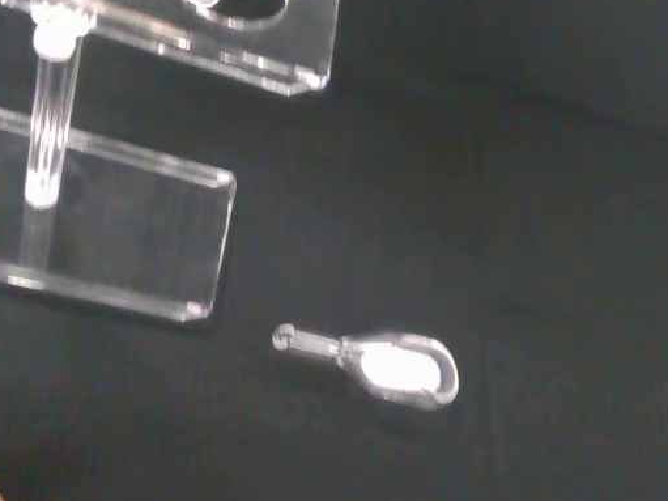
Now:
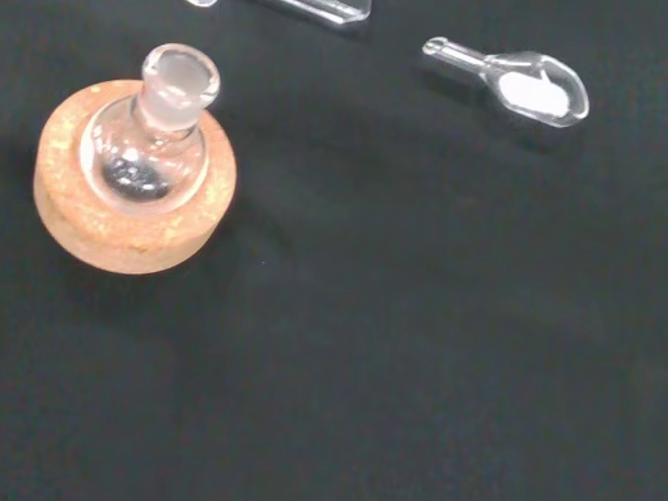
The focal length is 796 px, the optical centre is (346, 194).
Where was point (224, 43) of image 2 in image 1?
[43, 371]
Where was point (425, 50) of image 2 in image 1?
[275, 341]
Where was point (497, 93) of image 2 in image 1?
[358, 381]
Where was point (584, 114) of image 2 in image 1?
[453, 391]
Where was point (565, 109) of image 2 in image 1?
[433, 385]
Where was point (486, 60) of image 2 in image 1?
[342, 344]
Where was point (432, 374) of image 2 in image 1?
out of view
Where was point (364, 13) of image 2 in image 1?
[207, 307]
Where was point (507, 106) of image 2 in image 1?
[371, 394]
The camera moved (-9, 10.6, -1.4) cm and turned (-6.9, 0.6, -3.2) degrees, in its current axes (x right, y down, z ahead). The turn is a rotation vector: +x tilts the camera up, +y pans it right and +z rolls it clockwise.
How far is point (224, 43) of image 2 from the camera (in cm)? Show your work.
In image 1: (43, 371)
Lens distortion: small
Corrected for the turn = (43, 371) rotated by (6.9, -0.6, 3.2) degrees = (32, 256)
Disparity in y = 256 - 43 = 213 px
Pixels from centre = 256 - 194 = 62 px
Depth = (focal length * move down - pixels from centre * move ahead) / disparity = (796 * 10.6 - 62 * (-1.4)) / 213 = (8437.6 - (-86.8)) / 213 = 8524.4 / 213 = 40.0 cm
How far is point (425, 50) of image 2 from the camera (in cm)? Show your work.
In image 1: (275, 341)
Lens distortion: small
Corrected for the turn = (275, 341) rotated by (6.9, -0.6, 3.2) degrees = (262, 239)
Disparity in y = 239 - 50 = 189 px
Pixels from centre = 239 - 194 = 45 px
Depth = (focal length * move down - pixels from centre * move ahead) / disparity = (796 * 10.6 - 45 * (-1.4)) / 189 = (8437.6 - (-63)) / 189 = 8500.6 / 189 = 45.0 cm
